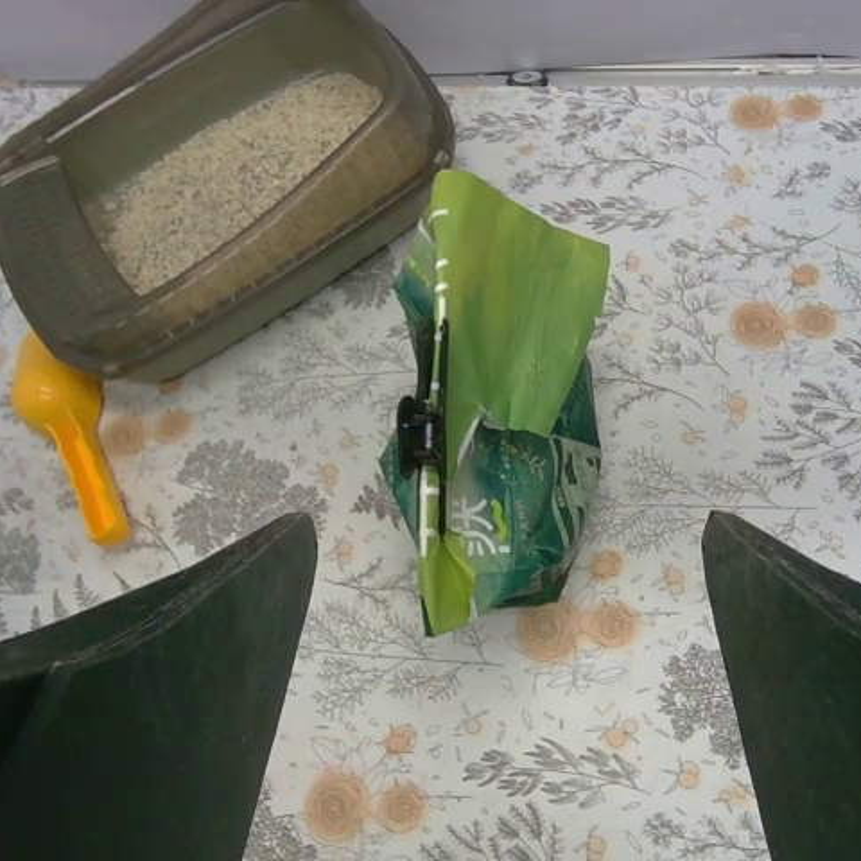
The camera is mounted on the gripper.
| the green bag at 497,411 fingertip range (centimetres) | 22 |
